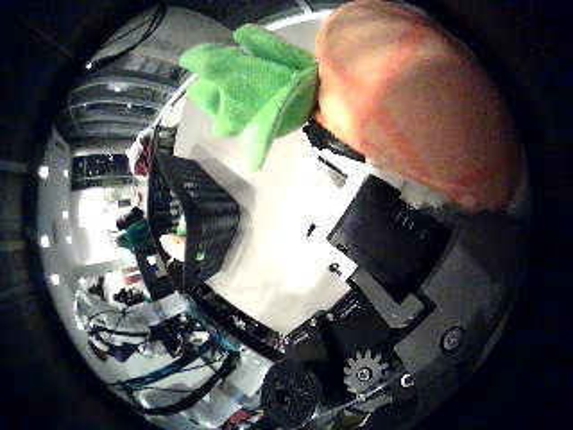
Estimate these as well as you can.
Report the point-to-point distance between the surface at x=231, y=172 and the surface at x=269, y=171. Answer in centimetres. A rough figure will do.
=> Around 11 centimetres.
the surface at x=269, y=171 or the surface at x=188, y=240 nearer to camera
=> The surface at x=188, y=240.
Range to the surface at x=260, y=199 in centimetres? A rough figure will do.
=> Around 28 centimetres.
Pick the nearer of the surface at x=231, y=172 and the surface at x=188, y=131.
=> The surface at x=231, y=172.
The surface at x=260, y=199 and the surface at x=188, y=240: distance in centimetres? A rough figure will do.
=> Around 16 centimetres.
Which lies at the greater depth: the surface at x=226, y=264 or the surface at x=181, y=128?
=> The surface at x=181, y=128.
